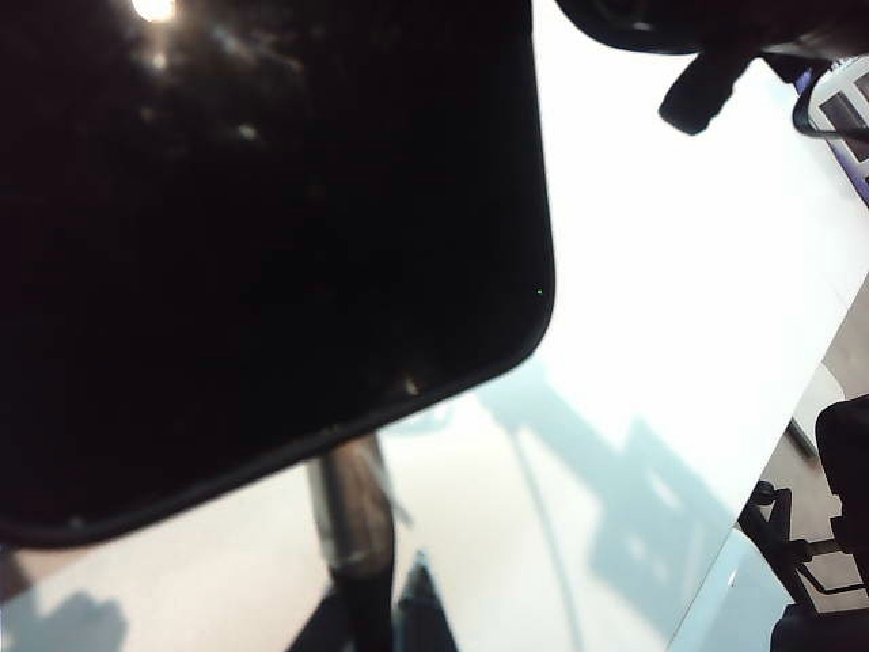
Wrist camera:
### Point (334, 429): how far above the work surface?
about 15.4 cm

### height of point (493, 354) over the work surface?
about 15.8 cm

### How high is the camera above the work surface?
about 21.9 cm

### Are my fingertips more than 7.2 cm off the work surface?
yes

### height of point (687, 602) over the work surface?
about 0.0 cm

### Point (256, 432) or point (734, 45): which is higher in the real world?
point (734, 45)

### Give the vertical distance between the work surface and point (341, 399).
about 15.5 cm

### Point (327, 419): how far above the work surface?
about 15.4 cm

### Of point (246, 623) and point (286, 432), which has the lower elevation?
point (246, 623)

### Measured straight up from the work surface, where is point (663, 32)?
about 18.2 cm

